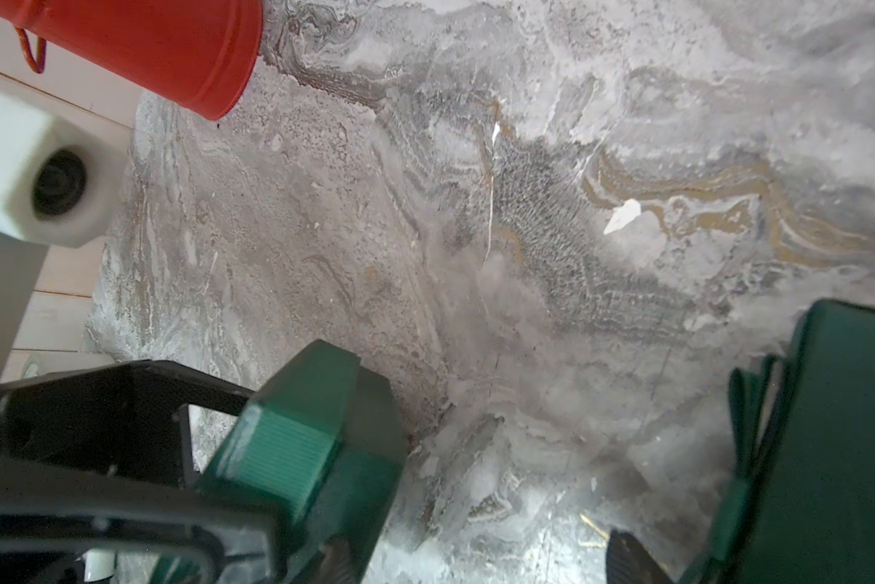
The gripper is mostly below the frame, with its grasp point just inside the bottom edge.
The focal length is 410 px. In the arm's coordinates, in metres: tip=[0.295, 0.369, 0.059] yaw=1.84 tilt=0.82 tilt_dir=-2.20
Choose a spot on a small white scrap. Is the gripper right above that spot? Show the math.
Small white scrap: pixel (624, 213)
Going straight down, the gripper lands at: (564, 510)
Offset right in the picture ≈ 0.022 m
Offset up in the picture ≈ 0.088 m
Picture right, in the arm's axes = (cos(yaw), sin(yaw)) = (cos(1.84), sin(1.84)) = (-0.266, 0.964)
Picture up, in the arm's axes = (-sin(yaw), cos(yaw)) = (-0.964, -0.266)
Move = offset right · picture right + offset up · picture up = 0.022 · (-0.266, 0.964) + 0.088 · (-0.964, -0.266) = (-0.091, -0.002) m
Goal = tip + move = (0.295, 0.369) + (-0.091, -0.002) = (0.204, 0.367) m
Length of the move = √((-0.091)² + (-0.002)²) = 0.091 m
Lined up (within 0.02 m)? 0.091 ≥ 0.02, so no
